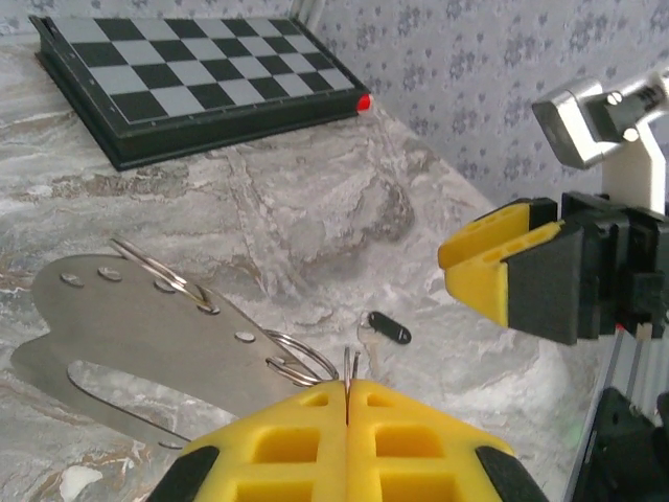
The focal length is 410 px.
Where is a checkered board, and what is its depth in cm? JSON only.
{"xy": [161, 89], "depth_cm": 41.7}
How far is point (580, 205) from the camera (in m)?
0.223
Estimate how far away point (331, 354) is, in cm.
36.8
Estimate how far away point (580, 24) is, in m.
0.534
